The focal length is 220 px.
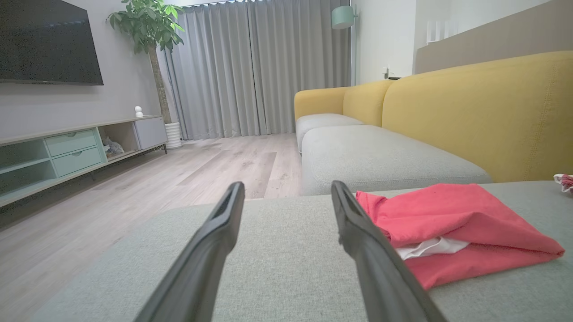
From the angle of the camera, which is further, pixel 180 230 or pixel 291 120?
pixel 291 120

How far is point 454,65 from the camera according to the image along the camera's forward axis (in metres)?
1.264

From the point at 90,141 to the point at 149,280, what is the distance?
2.051m

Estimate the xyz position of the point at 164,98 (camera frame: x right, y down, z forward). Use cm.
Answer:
(-164.0, -97.2, 291.7)

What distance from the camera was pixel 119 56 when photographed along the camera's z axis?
7.973 ft

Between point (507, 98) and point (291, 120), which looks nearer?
point (507, 98)

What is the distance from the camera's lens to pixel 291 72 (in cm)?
337.4

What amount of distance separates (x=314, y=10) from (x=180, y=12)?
1.968 m

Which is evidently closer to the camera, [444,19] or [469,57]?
[469,57]

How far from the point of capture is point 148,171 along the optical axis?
2048mm

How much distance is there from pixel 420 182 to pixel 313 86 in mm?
3108

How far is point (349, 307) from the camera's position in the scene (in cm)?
21.3

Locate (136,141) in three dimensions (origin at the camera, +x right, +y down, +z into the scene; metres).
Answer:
(-1.564, -0.308, 2.252)

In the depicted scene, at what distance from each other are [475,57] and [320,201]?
1.304 m

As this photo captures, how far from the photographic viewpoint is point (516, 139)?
616mm

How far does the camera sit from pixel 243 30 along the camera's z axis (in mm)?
3214

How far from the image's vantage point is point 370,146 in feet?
2.842

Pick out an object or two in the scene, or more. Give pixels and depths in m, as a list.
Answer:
- yellow backrest (483, 108): 0.725 m
- garment (452, 223): 0.246 m
